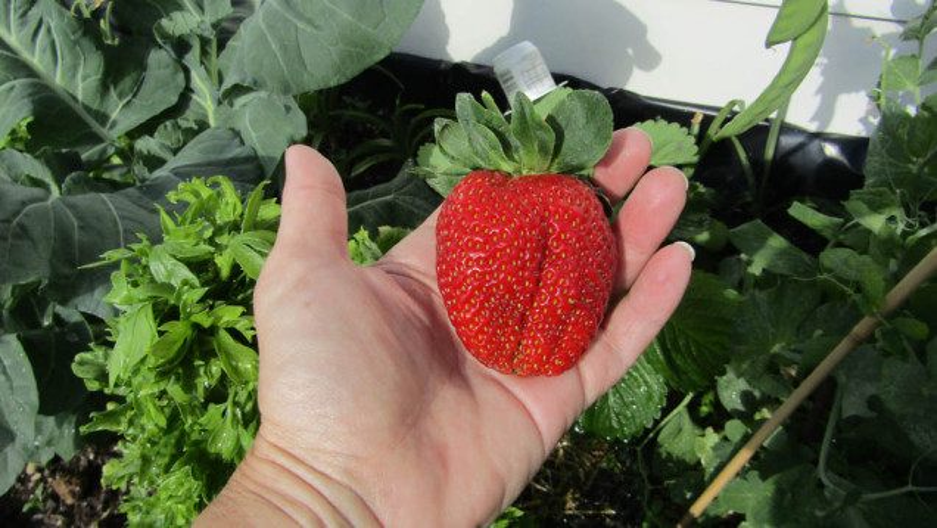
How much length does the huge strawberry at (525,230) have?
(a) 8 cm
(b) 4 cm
(a) 8 cm
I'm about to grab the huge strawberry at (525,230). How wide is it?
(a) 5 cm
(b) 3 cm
(a) 5 cm
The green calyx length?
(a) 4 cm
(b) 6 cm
(b) 6 cm
